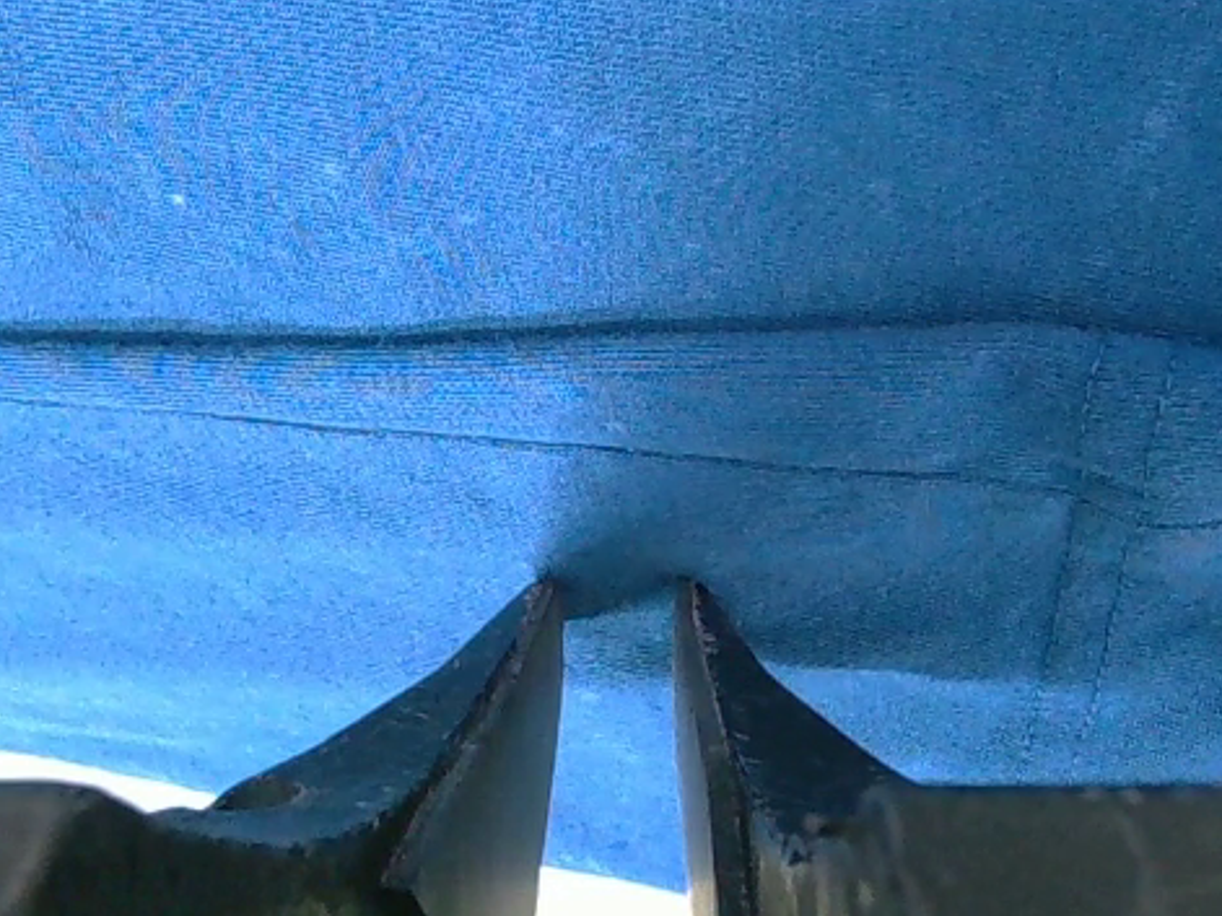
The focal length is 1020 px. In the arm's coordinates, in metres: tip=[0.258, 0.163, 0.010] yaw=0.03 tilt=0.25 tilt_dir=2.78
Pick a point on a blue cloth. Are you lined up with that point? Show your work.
Blue cloth: at (932, 258)
Spot straight below the gripper: (615, 606)
Offset right in the picture ≈ 0.034 m
Offset up in the picture ≈ 0.062 m
Picture right, in the arm's axes = (cos(yaw), sin(yaw)) = (cos(0.03), sin(0.03)) = (1.000, 0.030)
Picture up, in the arm's axes = (-sin(yaw), cos(yaw)) = (-0.030, 1.000)
Move = offset right * picture right + offset up * picture up = 0.034 * (1.000, 0.030) + 0.062 * (-0.030, 1.000) = (0.032, 0.063) m
Target = tip + move = (0.258, 0.163) + (0.032, 0.063) = (0.290, 0.226) m
Length of the move = sqrt(0.032^2 + 0.063^2) = 0.071 m
Lined up (within 0.02 m)? 0.071 >= 0.02, so no
